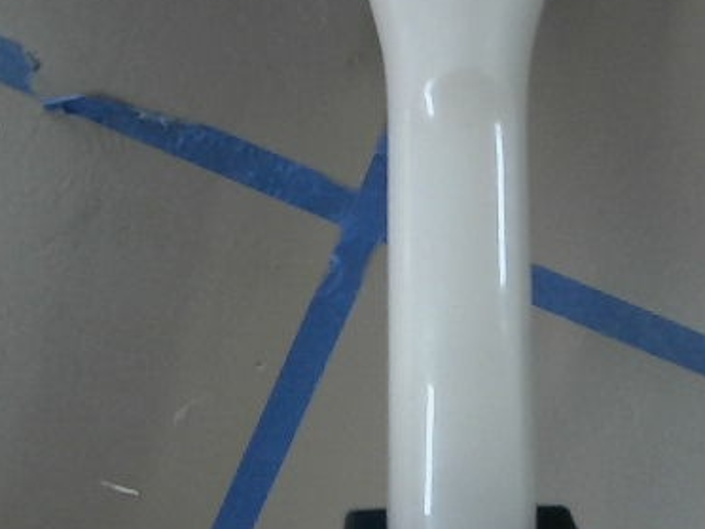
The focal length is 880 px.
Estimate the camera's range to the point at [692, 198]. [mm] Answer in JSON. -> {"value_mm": 208}
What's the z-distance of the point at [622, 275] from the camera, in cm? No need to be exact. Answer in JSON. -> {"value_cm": 21}
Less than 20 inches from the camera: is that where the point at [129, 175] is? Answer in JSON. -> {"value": true}
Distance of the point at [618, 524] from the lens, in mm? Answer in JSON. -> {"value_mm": 229}
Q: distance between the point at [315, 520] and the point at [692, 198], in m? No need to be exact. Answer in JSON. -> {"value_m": 0.12}
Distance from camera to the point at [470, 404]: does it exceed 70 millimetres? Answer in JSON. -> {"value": true}
